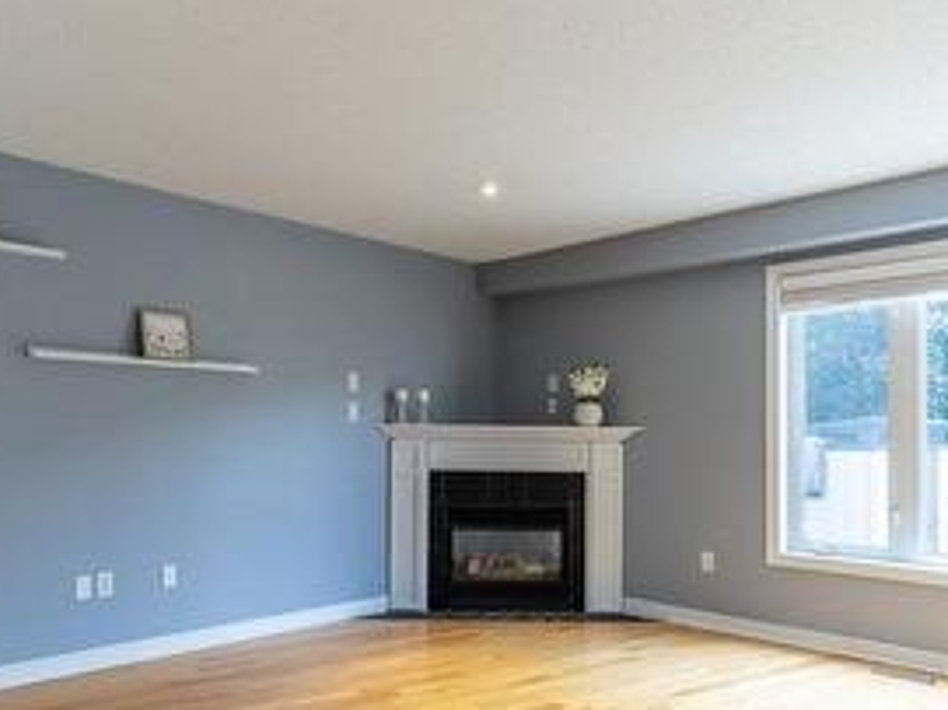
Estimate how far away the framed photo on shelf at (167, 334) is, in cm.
445.7
